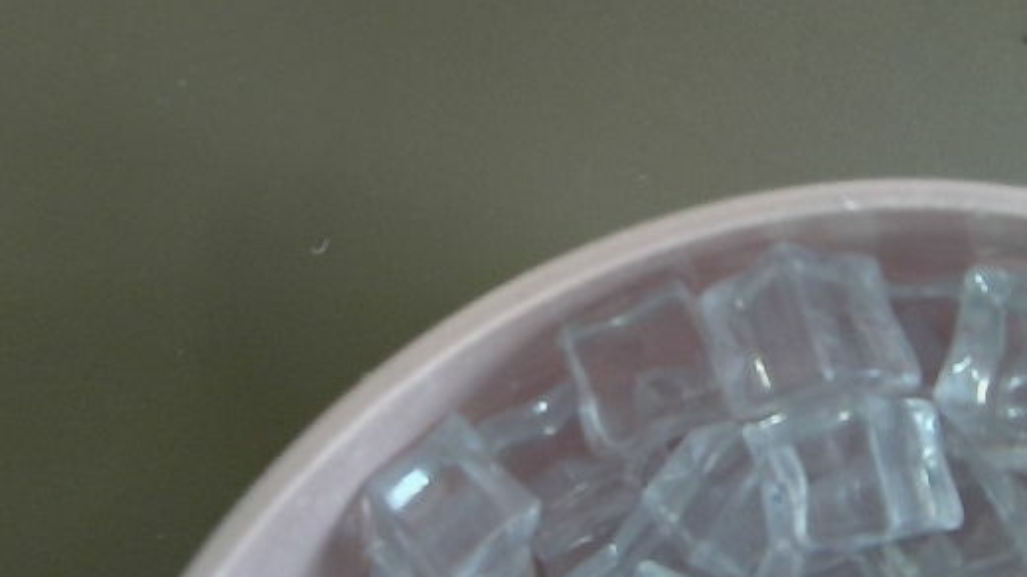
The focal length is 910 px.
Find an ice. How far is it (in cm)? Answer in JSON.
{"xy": [794, 297], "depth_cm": 14.3}
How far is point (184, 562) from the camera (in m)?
0.192
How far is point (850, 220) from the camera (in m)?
0.117
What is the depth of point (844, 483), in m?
0.148
